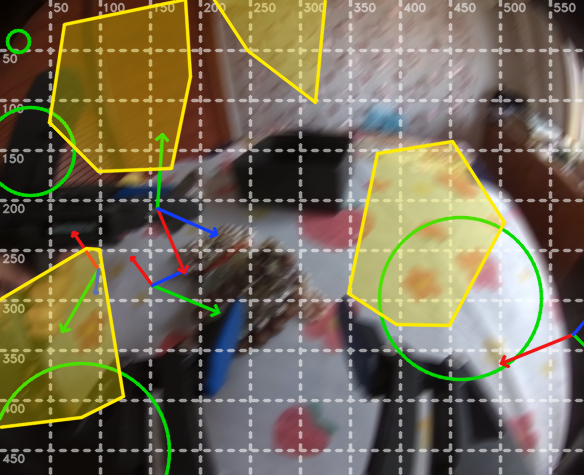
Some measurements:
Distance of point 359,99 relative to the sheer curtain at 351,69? About 292 mm, straight-line.
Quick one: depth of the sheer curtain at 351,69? That's 1518 mm.
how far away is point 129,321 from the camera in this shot Maybe 161 mm.
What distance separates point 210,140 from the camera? About 1228 mm from the camera.
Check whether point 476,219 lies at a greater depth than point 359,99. No
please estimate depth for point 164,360 About 62 mm.
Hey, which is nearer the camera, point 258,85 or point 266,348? Point 266,348 is the nearer one.
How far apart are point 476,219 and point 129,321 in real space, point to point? The distance is about 393 mm.
